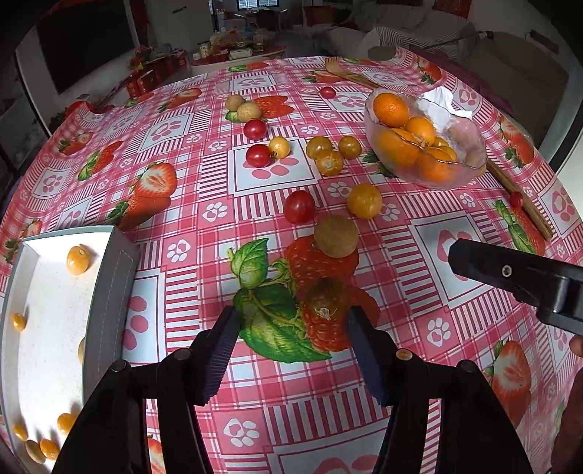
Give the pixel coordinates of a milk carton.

I don't see a milk carton.

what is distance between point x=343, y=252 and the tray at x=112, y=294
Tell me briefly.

It comes to 5.9 inches.

